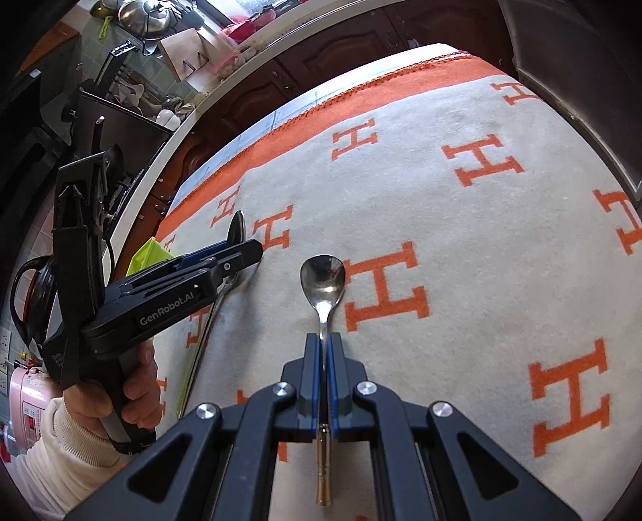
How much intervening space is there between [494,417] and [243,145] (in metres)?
0.464

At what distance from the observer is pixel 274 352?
15.0 centimetres

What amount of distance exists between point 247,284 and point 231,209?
12.1 centimetres

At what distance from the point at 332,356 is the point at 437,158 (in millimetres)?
143

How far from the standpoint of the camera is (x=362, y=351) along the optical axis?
0.120 m

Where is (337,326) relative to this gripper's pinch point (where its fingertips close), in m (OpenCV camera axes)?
(0.007, -0.009, 0.005)

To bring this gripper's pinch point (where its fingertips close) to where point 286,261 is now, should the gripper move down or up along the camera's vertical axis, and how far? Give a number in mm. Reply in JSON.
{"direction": "up", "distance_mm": 47}

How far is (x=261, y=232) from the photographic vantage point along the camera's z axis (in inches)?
8.24

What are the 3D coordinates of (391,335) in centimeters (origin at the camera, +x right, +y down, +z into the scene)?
(3.4, 2.9, 11.5)

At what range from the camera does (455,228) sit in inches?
4.62

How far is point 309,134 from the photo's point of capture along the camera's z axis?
245 millimetres

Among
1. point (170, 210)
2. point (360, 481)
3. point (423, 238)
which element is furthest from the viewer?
point (170, 210)

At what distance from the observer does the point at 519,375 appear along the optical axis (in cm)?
7.3

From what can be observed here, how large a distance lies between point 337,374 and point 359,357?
0.036 metres

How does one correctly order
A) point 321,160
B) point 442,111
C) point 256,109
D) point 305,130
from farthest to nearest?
point 256,109 > point 305,130 > point 321,160 > point 442,111

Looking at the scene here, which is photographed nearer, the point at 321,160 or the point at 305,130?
the point at 321,160

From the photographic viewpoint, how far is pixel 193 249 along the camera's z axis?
0.286 m

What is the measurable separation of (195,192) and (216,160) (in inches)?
3.85

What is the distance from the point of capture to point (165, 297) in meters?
0.104

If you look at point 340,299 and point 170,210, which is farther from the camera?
point 170,210

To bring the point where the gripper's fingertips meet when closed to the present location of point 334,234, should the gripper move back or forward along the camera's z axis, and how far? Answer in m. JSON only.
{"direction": "forward", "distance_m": 0.033}

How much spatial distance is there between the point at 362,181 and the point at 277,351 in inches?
5.21

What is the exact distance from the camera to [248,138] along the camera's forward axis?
37.6 centimetres

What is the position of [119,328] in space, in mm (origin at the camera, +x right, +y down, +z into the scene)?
(-98, 26, 87)

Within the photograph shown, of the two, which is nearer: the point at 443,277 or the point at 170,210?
the point at 443,277

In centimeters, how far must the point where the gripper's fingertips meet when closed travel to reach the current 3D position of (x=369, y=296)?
3.5

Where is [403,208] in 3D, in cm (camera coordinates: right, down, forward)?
(5.0, -4.2, 14.1)
